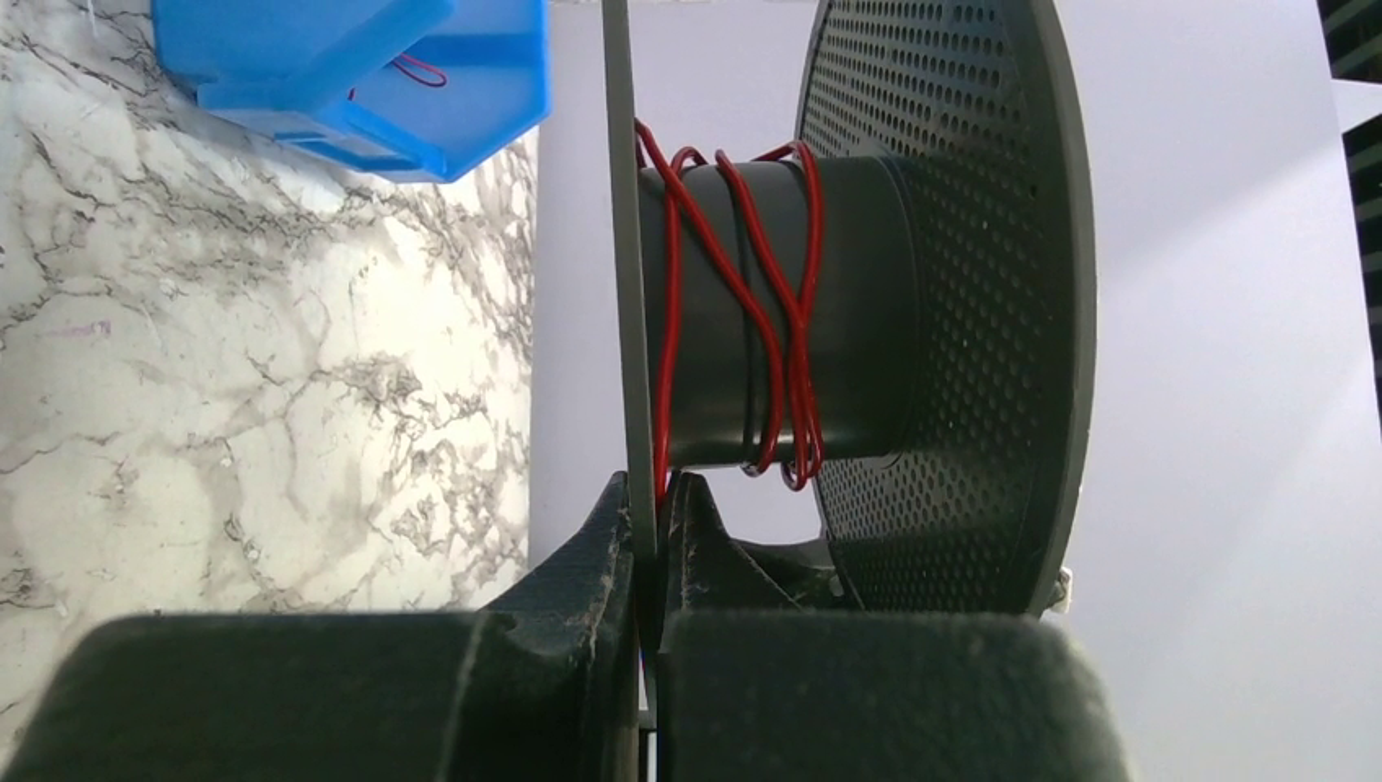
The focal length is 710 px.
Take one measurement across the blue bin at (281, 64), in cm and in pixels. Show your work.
True size ≈ 16.7 cm
Edges: (189, 91), (548, 91)
Size in the image = 548 - 189 = 359 px
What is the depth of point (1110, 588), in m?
0.74
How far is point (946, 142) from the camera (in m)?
0.14
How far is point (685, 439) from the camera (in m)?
0.16
